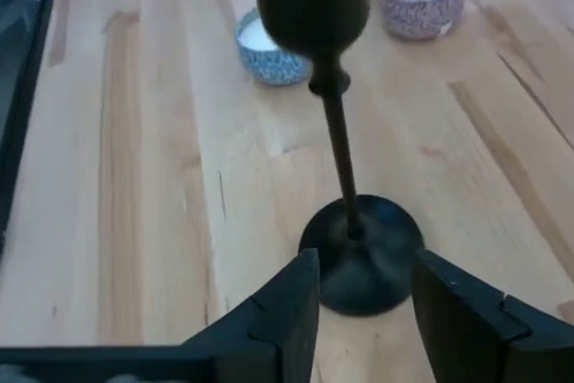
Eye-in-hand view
Prompt: Is the small tealight candle at [255, 40] positioned less than 50 cm from the arm's fingertips? Return a boolean.
Response: True

Prompt: how much further does the gripper need to advance to be level with the blue-patterned tealight at [274, 64]
Response: 17.7 cm

Prompt: Relative to where the hand is now, is the blue-patterned tealight at [274, 64] left or right?
Response: Left

